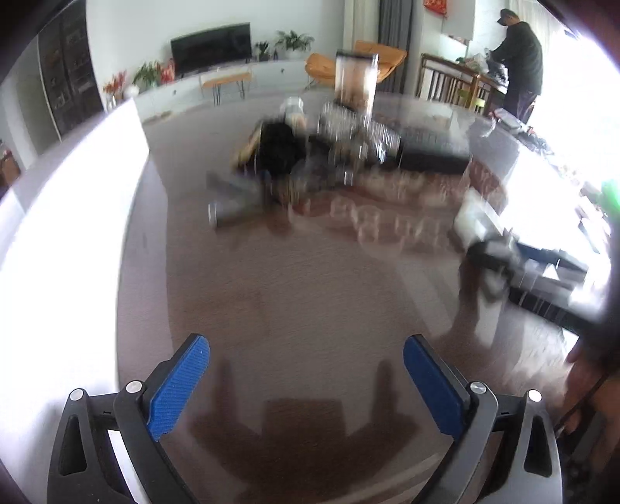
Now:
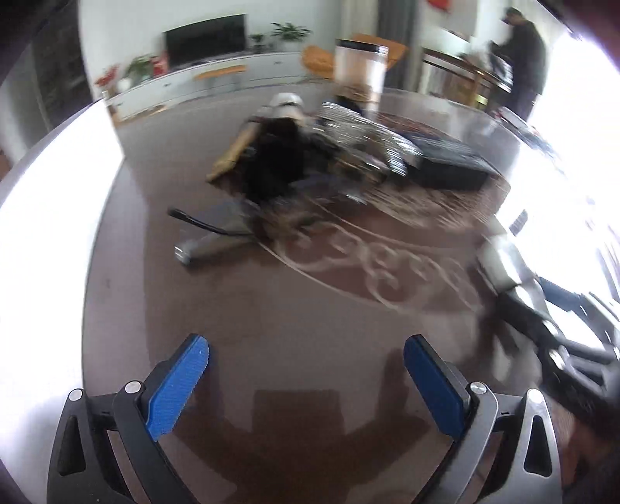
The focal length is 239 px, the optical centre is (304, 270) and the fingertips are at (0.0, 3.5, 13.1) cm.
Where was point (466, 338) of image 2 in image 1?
[449, 295]
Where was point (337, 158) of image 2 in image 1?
[334, 151]
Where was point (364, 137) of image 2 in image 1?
[354, 133]
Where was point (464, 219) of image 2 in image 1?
[442, 194]
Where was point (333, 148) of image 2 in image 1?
[331, 143]
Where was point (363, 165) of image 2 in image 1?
[355, 156]
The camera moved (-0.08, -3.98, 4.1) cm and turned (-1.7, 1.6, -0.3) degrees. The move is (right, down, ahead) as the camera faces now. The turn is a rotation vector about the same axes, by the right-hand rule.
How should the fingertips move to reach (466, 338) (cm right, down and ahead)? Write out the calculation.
Same point in image 1: (449, 295)
Lens distortion: too large to triangulate
Estimated depth ~ 12.2 cm
Right of the camera ~ 10.4 cm
Down from the camera ~ 4.4 cm
From the fingertips = (right, down, depth) - fingertips = (10.4, 4.4, 12.2) - (0.0, 3.5, 13.1) = (10.4, 0.9, -0.9) cm
Would the fingertips close on that exact spot? no
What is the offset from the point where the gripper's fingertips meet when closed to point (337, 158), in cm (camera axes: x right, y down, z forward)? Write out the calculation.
Same point in image 1: (334, 151)
Lens distortion: too large to triangulate
Estimated depth ~ 15.9 cm
Right of the camera ~ 2.4 cm
Down from the camera ~ -8.1 cm
From the fingertips = (right, down, depth) - fingertips = (2.4, -8.1, 15.9) - (0.0, 3.5, 13.1) = (2.4, -11.6, 2.8) cm
Would the fingertips close on that exact spot? no
